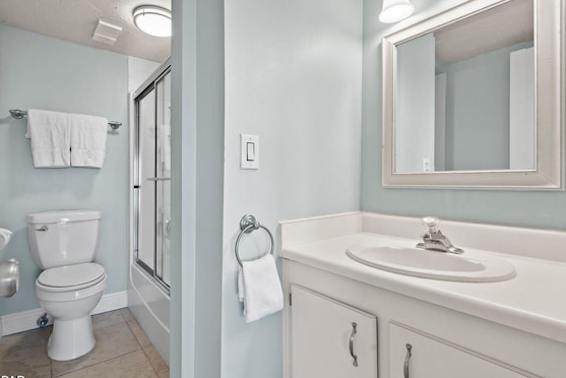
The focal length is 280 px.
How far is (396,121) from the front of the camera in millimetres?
1438

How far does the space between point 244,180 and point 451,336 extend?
2.52 ft

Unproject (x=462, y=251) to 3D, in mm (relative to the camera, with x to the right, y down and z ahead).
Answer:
(680, 235, 1102)

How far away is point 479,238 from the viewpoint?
45.7 inches

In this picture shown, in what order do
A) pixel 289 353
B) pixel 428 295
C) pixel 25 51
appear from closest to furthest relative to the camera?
pixel 428 295 < pixel 289 353 < pixel 25 51

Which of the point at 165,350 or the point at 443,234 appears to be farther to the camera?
the point at 165,350

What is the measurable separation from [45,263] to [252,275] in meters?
1.84

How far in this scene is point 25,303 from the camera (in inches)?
81.7

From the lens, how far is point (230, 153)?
1015 mm

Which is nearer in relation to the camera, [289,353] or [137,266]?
[289,353]

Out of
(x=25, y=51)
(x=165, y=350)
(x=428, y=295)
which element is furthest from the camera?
(x=25, y=51)

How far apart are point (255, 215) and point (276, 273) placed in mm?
236

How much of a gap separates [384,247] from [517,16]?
40.0 inches

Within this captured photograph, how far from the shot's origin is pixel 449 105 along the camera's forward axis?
128 centimetres

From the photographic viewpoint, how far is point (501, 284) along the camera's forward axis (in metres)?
0.79

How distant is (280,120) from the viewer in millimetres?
1166

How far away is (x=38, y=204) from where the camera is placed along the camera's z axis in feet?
6.83

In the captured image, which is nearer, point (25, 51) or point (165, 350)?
point (165, 350)

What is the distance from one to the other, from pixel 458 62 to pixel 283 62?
768mm

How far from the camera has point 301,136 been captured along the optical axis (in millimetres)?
1247

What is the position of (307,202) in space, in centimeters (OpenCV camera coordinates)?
(11, 6, 128)

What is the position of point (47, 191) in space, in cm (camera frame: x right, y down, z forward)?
(-181, 2, 212)

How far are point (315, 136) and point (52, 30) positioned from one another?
86.0 inches
